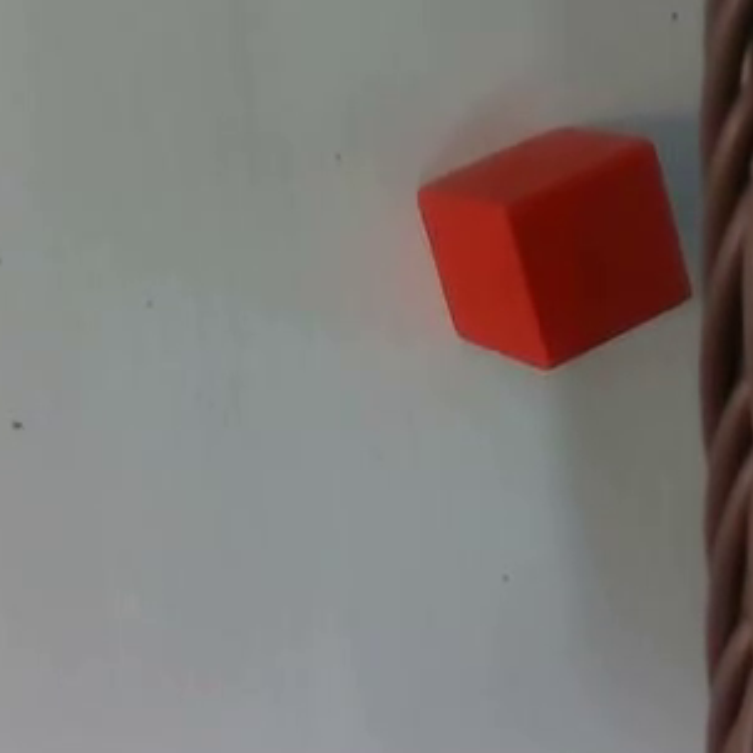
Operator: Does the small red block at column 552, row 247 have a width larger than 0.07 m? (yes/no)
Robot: No
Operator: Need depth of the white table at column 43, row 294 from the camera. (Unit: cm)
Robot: About 23.2 cm
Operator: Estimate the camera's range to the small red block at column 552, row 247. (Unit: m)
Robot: About 0.235 m
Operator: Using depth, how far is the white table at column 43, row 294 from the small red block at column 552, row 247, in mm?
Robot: About 78 mm
